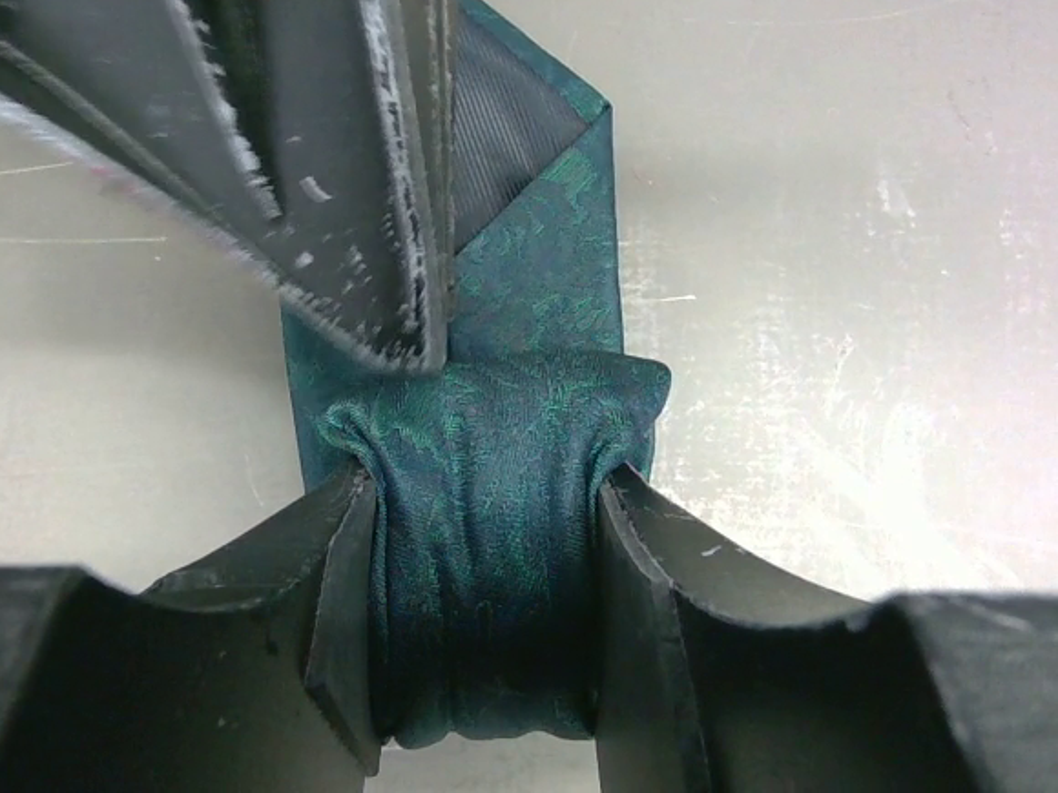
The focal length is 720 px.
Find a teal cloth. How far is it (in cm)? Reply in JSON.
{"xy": [487, 456], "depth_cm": 12.1}
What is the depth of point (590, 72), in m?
0.17
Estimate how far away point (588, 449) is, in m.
0.12
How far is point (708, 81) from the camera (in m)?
0.16
